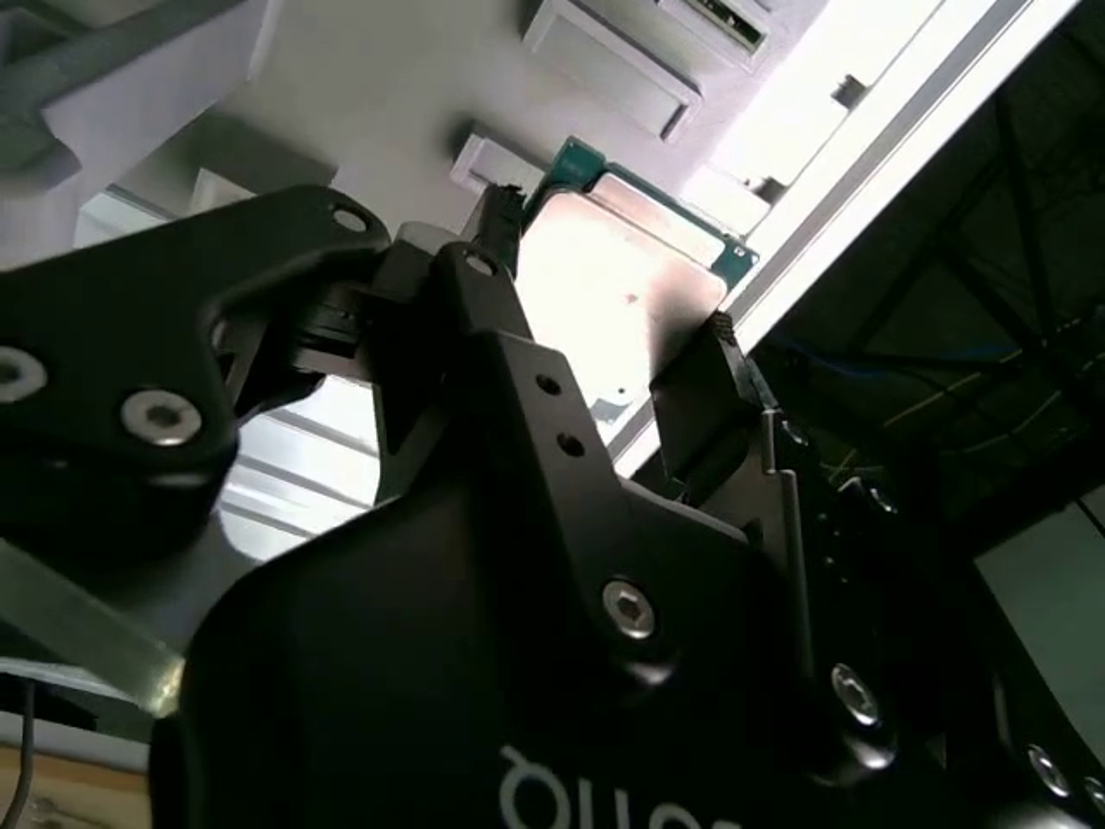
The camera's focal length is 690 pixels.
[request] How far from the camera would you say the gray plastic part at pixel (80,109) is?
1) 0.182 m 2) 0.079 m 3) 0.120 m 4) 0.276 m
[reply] 3
